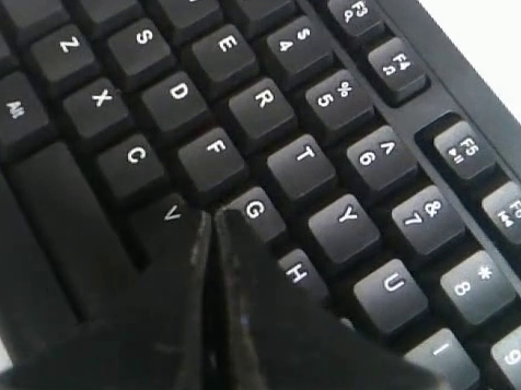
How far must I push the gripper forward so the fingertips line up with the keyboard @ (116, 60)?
4.7 centimetres or so.
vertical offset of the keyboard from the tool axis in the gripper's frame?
Jog 3.8 centimetres up.
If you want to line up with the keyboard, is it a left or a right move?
Hmm, left.
